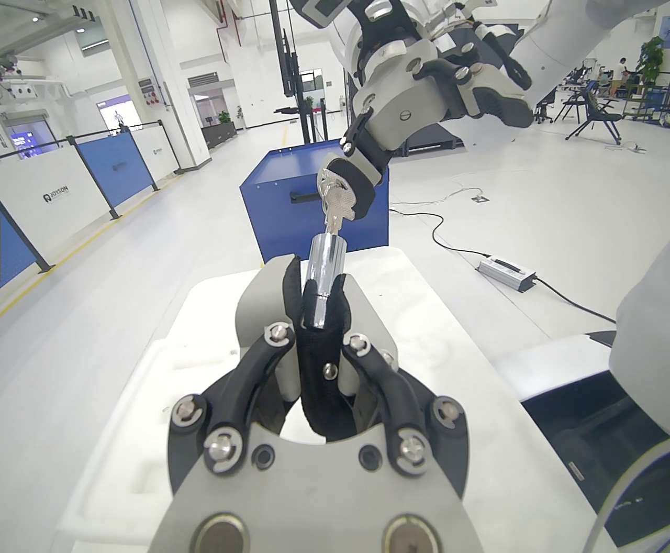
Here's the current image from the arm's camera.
### Determine whether the lock at 323,261 is located at a distance greater than 6 cm from the camera.
Yes

### So which is further, point 493,429 or point 567,130?
The more distant is point 567,130.

### Along the viewing direction, how far away is point 251,117? Roughly is fine.
I'd say 653 cm.

### How far do you reckon point 567,130 is from point 107,102? Roughly is fine.
Around 845 cm, point to point.

### depth of point 107,102
Roughly is fine.
Its depth is about 456 cm.

### What distance is point 94,268 from the camera at? Roughly is fine.
Point 94,268 sits about 233 cm away.

### Is point 183,427 farther from the camera than point 93,194?
No

### Can you measure point 251,117 to the lock at 323,261? Roughly is fine.
My estimate is 794 cm.

